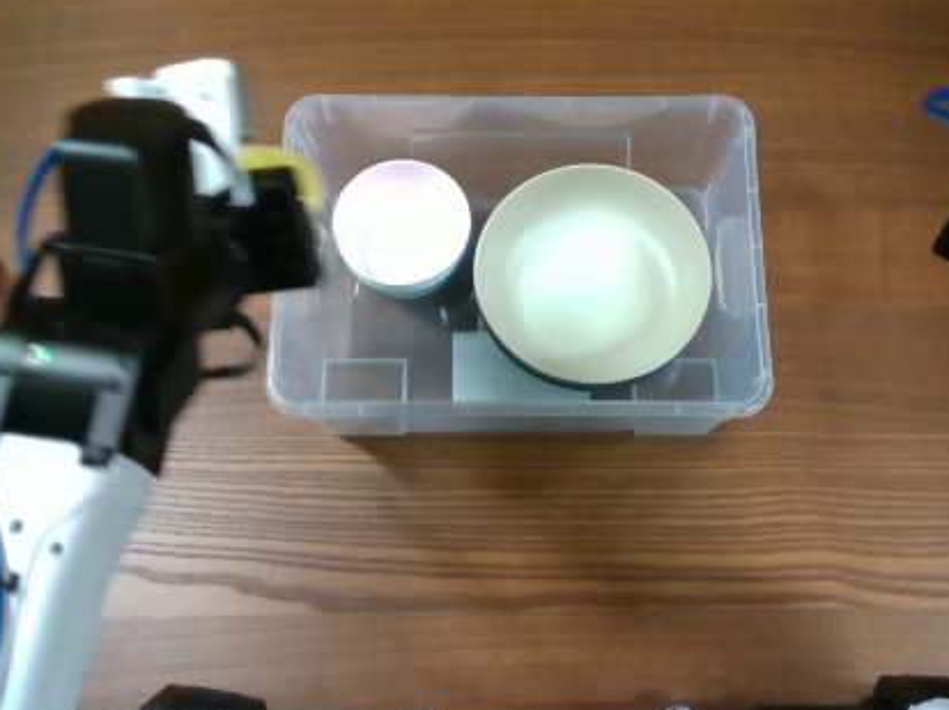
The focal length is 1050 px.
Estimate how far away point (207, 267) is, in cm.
53.8
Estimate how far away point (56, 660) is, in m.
0.42
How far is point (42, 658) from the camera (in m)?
0.41
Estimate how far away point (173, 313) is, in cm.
49.0
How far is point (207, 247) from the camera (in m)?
0.55
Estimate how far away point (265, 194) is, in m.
0.58
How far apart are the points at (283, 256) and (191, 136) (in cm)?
12.5
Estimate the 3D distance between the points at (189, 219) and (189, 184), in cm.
1.7
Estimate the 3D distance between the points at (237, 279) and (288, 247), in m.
0.05
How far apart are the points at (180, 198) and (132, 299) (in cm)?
5.2
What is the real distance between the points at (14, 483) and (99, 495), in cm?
3.4
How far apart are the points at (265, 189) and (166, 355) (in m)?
0.15
